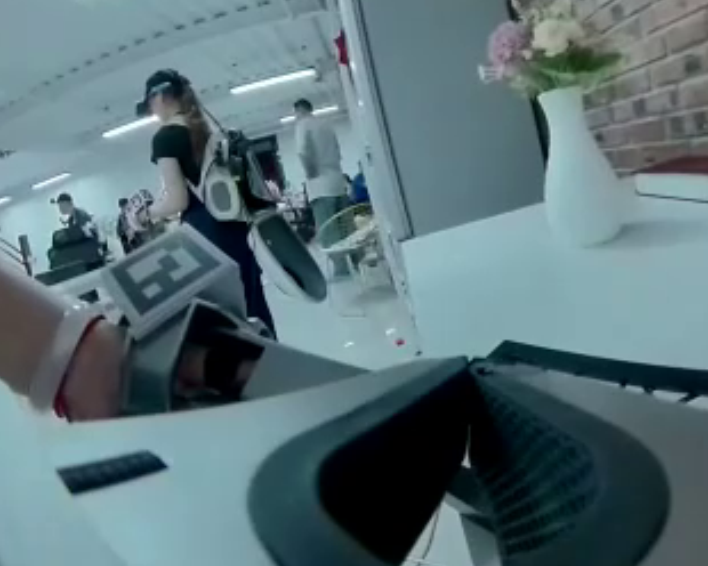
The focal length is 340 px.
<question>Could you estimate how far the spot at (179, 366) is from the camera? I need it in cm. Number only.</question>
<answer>17.4</answer>
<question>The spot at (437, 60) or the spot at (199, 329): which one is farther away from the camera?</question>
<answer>spot at (437, 60)</answer>
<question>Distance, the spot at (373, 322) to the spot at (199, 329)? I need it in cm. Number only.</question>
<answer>242.9</answer>
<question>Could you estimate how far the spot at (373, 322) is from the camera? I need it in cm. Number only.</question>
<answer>258.6</answer>
